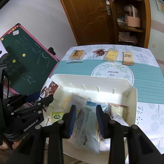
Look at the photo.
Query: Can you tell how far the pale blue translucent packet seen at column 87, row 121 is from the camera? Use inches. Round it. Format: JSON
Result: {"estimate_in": 7}
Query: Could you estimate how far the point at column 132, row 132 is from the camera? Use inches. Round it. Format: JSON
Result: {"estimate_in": 2}
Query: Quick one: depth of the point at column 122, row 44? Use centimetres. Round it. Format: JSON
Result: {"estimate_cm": 97}
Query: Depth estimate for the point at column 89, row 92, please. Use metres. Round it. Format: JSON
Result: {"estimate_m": 0.31}
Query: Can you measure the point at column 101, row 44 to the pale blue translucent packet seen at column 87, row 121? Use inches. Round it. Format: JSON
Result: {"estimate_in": 21}
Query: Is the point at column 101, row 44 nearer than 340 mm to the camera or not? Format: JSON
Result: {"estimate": false}
